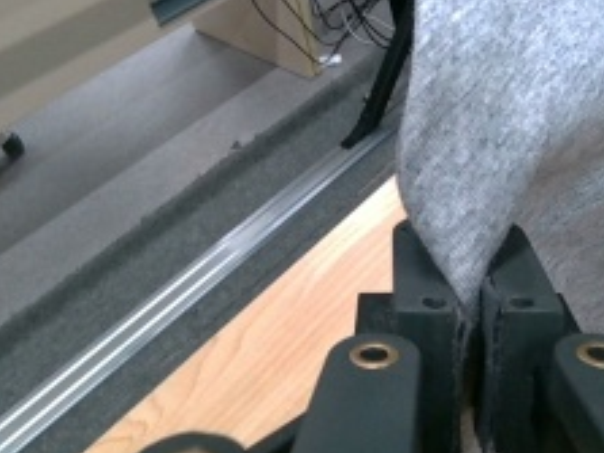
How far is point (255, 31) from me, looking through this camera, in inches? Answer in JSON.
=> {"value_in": 69.7}
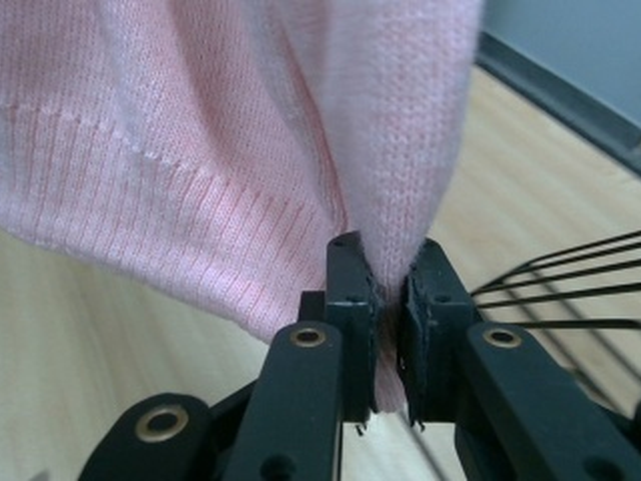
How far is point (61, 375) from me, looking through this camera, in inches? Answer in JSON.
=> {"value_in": 12.0}
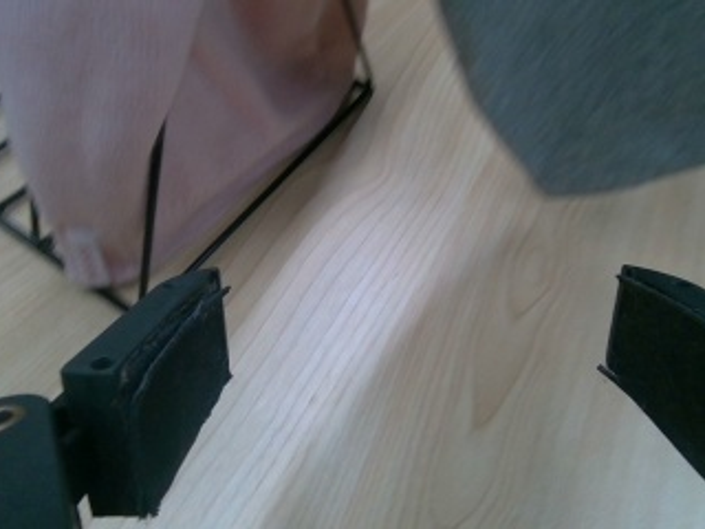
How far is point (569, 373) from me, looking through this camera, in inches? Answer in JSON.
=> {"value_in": 8.3}
